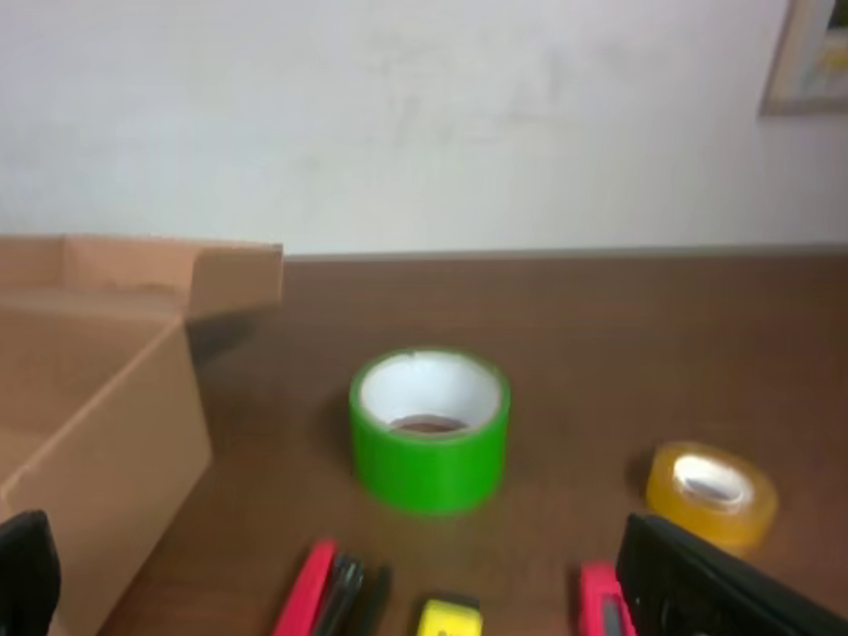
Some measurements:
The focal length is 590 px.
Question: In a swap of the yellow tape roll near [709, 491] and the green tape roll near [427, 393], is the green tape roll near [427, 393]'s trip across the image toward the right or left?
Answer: right

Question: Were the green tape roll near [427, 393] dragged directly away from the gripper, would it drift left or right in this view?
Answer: right

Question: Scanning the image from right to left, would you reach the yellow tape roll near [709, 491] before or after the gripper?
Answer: before

